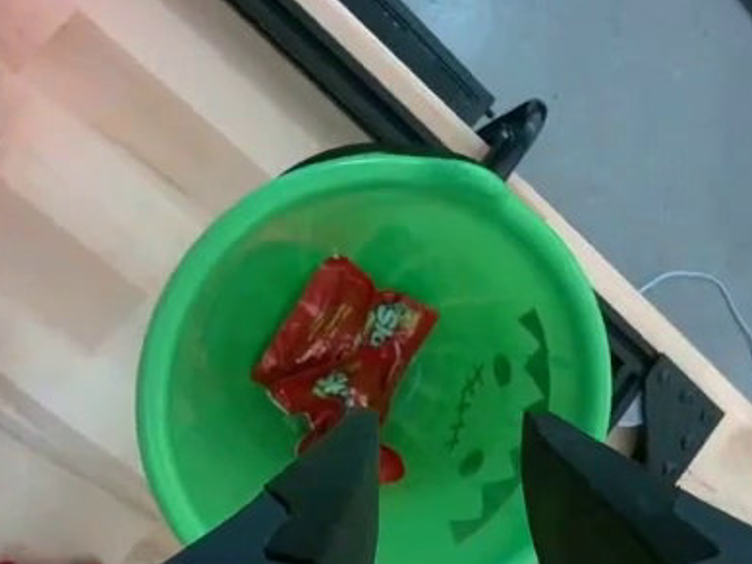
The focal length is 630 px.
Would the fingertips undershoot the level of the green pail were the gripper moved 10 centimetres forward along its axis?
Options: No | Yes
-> Yes
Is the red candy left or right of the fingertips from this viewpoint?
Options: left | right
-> left
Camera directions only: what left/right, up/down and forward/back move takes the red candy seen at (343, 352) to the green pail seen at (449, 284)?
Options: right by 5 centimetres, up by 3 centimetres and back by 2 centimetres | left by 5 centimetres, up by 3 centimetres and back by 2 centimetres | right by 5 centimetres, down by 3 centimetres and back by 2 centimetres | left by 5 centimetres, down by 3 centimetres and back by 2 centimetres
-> right by 5 centimetres, up by 3 centimetres and back by 2 centimetres
